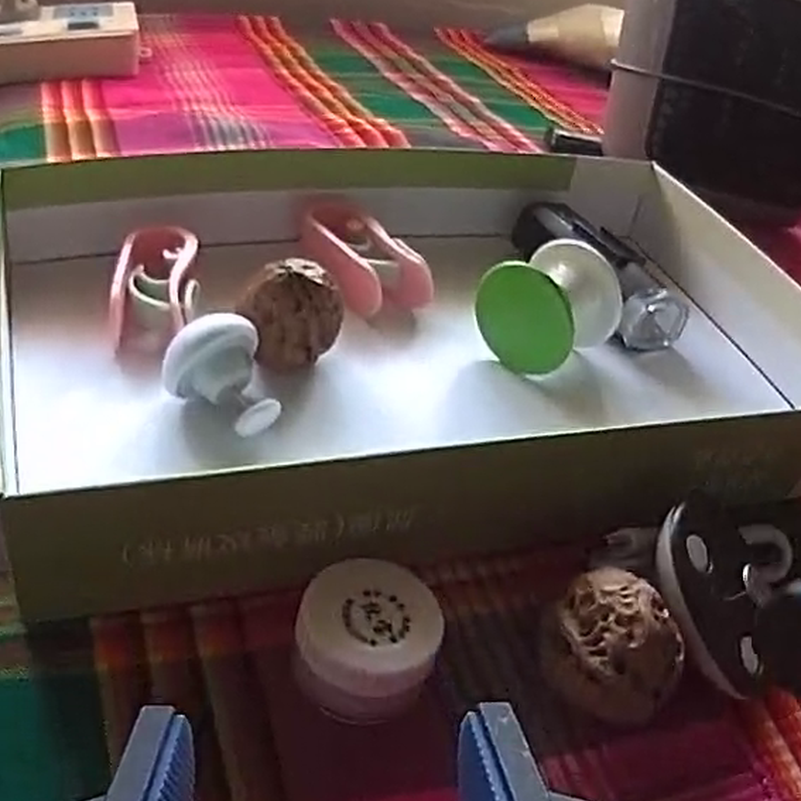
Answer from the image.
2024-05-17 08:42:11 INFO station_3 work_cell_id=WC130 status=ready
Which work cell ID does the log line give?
The log line gives the work cell ID as WC130.

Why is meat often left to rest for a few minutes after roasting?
Resting helps the meat hold on to its juices when it is cut.

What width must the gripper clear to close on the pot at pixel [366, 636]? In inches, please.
Looks like 1.0 in.

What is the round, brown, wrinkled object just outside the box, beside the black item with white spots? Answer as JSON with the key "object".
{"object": "walnut"}

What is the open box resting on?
It is resting on a brightly coloured striped cloth.

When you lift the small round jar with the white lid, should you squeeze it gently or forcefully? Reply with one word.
Gently

